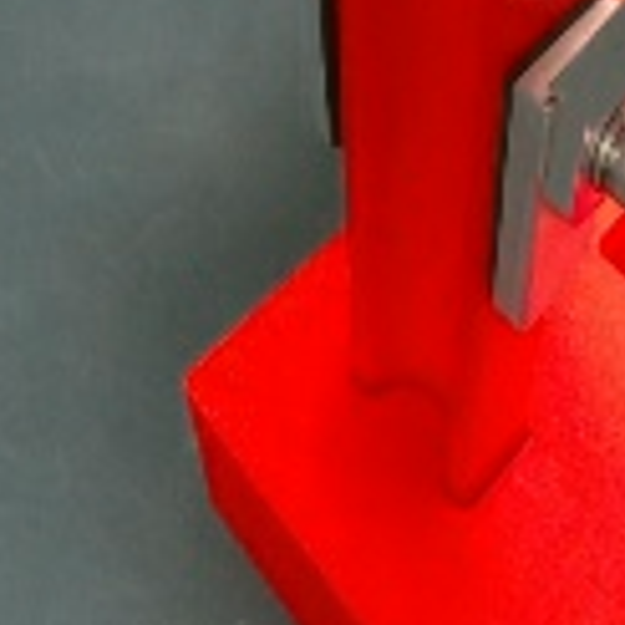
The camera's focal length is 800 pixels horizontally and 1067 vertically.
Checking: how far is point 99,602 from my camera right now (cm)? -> 23.0cm
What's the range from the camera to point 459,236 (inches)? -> 5.4in
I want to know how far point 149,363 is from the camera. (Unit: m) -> 0.266m
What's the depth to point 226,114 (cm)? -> 31.8cm
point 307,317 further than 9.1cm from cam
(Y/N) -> Y
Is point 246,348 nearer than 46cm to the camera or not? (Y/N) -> Y
